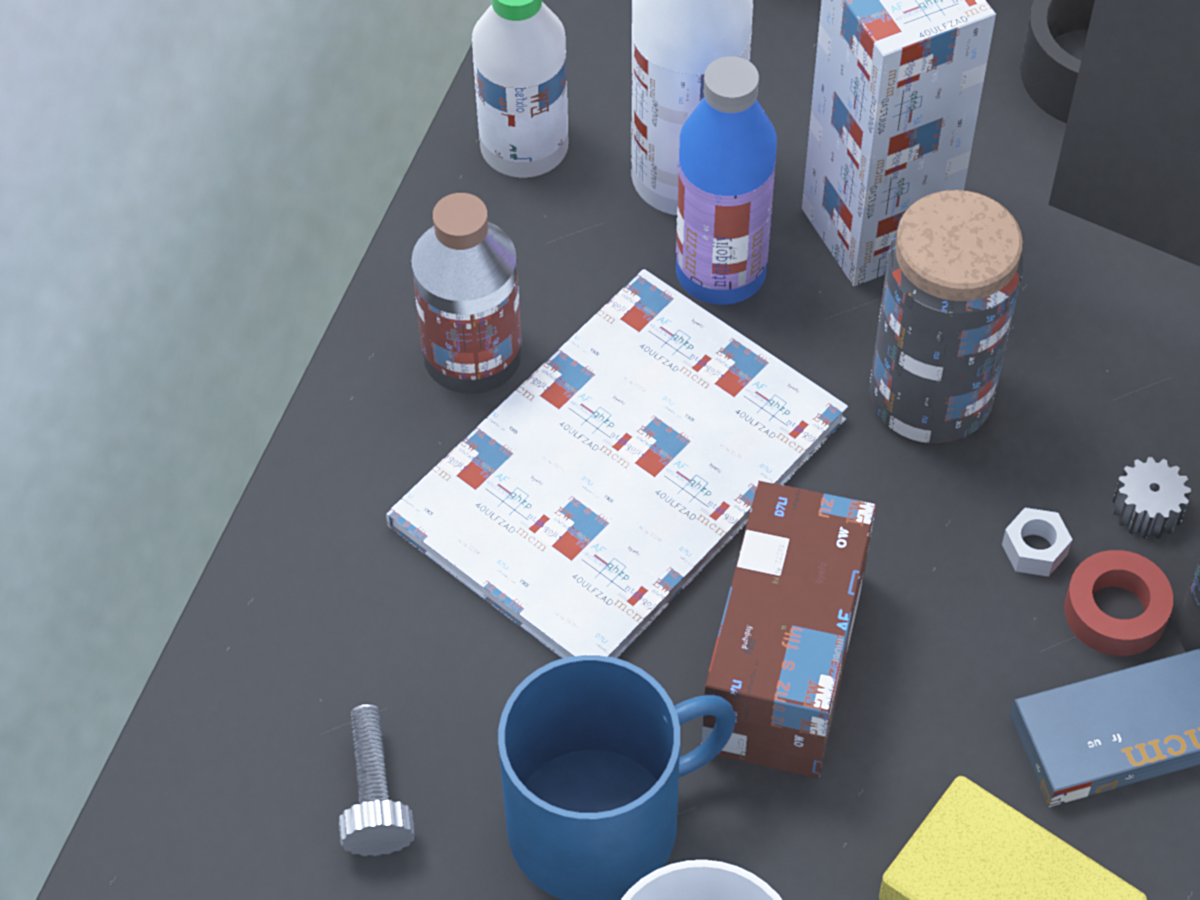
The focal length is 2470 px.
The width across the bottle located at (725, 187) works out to 0.05m.
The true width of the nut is 0.04m.
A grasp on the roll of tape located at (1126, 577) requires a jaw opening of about 0.06m.
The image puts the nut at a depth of 1.39m.
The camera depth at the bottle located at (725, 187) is 1.40m.
